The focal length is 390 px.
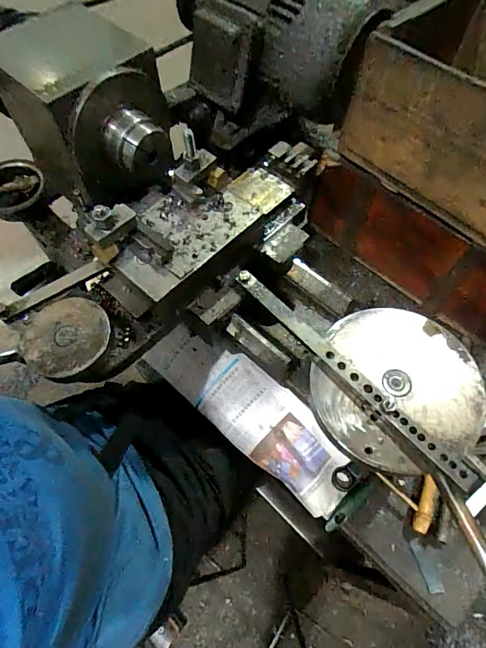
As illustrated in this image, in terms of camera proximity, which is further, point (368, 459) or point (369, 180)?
point (369, 180)

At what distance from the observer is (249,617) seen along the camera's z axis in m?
1.031

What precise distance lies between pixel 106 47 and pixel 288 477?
0.662 m

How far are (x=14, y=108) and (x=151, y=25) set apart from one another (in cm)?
46.6

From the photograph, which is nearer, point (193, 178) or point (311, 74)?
point (193, 178)

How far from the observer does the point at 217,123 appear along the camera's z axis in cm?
73.7

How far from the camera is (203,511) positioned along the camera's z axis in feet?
1.678

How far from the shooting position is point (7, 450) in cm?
31.2

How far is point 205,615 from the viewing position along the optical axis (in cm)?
103.3

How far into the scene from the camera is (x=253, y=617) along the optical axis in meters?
1.030

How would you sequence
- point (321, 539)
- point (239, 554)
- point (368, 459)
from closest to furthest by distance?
point (368, 459)
point (321, 539)
point (239, 554)

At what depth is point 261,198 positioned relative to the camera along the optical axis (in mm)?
552

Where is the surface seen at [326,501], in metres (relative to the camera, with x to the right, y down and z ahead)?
(0.108, 0.228, 0.495)

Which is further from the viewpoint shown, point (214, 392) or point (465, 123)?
point (214, 392)

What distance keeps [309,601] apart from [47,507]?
0.995 m

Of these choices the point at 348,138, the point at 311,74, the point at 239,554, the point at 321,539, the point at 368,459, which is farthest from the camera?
the point at 239,554

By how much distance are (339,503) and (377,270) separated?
38.7 centimetres

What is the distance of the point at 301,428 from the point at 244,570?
0.786 metres

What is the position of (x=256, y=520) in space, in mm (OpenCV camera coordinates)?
(39, 569, 1104)

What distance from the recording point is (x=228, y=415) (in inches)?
21.78

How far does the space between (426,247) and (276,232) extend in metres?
0.222

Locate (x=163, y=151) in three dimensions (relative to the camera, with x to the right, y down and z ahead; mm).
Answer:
(-102, -218, 499)

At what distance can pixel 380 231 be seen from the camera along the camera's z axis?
0.624 metres
